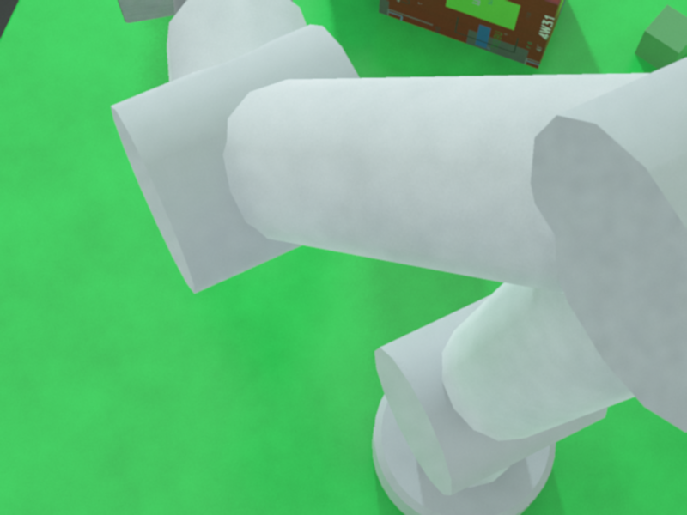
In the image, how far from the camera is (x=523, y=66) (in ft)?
2.708

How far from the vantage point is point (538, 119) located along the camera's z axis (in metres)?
0.312

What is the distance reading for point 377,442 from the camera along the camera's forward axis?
68.4 cm

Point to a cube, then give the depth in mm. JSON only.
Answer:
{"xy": [664, 39], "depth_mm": 803}

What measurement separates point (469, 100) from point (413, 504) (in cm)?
37.9

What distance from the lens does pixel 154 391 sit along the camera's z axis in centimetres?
72.7

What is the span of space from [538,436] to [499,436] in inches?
1.24

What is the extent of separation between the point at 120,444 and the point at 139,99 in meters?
0.319

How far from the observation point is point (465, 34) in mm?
822

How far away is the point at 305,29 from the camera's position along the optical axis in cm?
47.3

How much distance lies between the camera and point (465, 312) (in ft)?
1.911

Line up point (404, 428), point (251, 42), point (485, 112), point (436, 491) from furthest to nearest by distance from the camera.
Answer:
point (436, 491) > point (404, 428) > point (251, 42) > point (485, 112)

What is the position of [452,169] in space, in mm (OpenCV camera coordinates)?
(31, -25, 332)

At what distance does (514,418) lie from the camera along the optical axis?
488 millimetres

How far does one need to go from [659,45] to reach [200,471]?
0.422m

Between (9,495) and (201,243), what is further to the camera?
(9,495)

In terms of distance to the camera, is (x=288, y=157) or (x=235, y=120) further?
(x=235, y=120)

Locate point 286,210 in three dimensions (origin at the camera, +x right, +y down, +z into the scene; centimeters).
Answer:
(-2.0, -1.6, 41.1)
